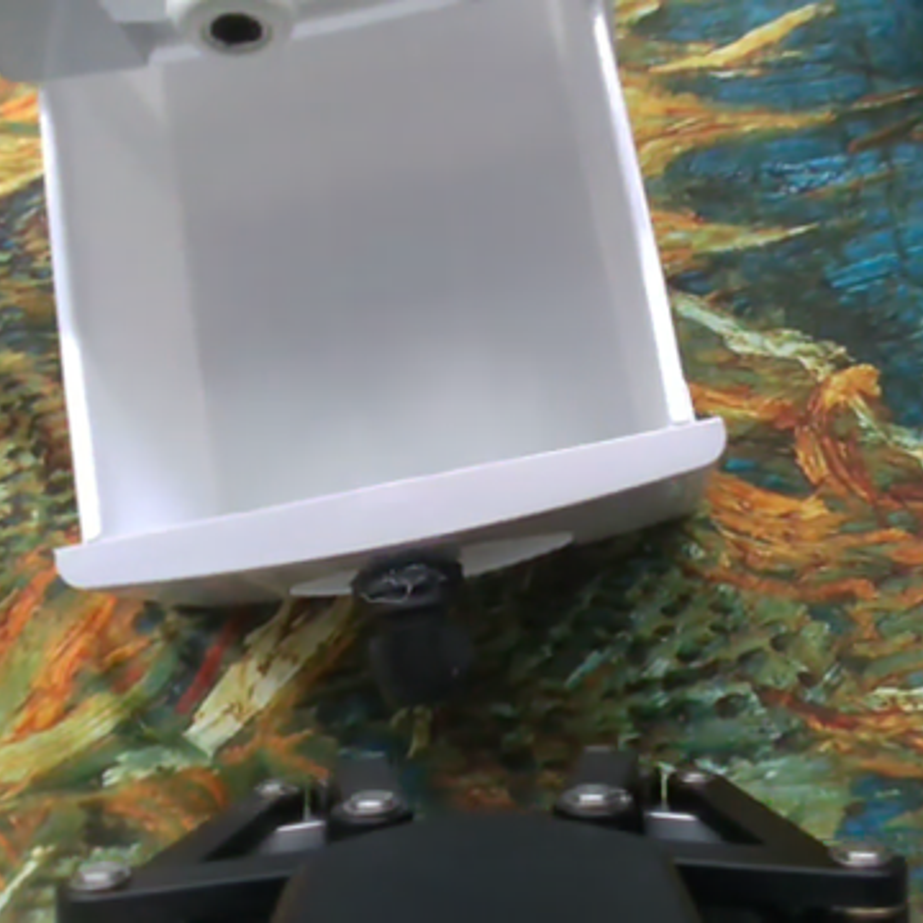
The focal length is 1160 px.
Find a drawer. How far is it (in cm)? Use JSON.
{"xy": [339, 283], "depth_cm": 39.1}
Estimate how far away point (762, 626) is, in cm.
35.6
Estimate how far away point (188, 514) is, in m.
0.353
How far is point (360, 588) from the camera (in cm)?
29.5
